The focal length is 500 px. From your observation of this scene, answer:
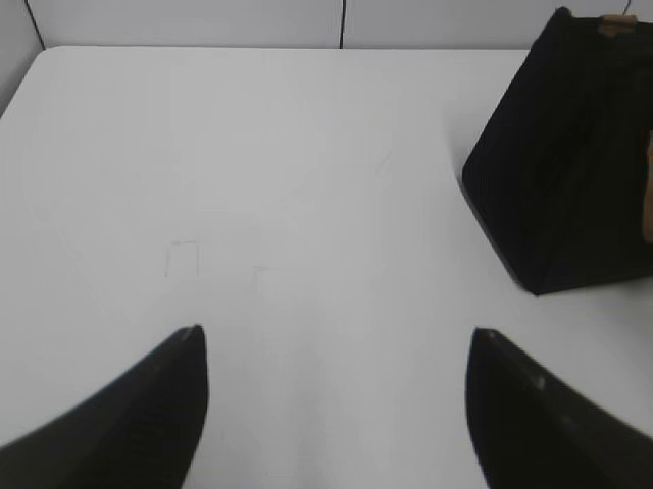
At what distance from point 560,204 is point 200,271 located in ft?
0.90

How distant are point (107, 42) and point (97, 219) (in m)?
0.31

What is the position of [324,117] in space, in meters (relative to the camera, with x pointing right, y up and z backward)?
(-0.005, 0.126, -0.556)

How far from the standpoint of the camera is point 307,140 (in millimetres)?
528

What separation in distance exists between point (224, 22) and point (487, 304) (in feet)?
1.53

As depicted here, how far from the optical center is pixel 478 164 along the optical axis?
44.7 centimetres

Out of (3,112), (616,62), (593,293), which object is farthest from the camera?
(3,112)

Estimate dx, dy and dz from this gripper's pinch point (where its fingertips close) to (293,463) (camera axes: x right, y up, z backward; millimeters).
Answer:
(-24, -111, -190)

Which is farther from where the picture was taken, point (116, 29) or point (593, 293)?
point (116, 29)

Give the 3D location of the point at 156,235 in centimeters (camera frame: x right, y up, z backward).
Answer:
(-14.8, -0.4, -43.0)

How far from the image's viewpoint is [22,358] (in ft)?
1.15

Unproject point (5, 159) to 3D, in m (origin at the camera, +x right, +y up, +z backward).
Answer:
(-0.312, 0.069, -0.487)

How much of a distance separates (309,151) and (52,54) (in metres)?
0.37

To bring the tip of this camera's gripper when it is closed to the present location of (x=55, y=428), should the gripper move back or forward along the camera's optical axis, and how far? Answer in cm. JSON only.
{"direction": "back", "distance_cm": 4.4}

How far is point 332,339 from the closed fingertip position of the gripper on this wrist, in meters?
0.25

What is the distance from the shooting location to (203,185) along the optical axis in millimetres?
474

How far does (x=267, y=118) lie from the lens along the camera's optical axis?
55.1 centimetres

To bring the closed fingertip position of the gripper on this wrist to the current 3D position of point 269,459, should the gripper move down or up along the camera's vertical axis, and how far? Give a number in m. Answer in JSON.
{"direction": "down", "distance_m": 0.109}

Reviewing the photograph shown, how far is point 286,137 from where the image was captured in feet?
1.74

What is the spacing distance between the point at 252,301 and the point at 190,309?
0.05m

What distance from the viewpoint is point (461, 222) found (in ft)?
1.48

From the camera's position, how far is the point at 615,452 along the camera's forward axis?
71mm

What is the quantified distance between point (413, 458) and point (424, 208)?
0.23 meters

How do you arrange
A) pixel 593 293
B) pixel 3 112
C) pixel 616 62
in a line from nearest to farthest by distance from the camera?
pixel 616 62 < pixel 593 293 < pixel 3 112

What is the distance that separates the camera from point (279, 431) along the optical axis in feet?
1.06

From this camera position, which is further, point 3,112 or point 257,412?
point 3,112

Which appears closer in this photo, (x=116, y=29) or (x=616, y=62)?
(x=616, y=62)
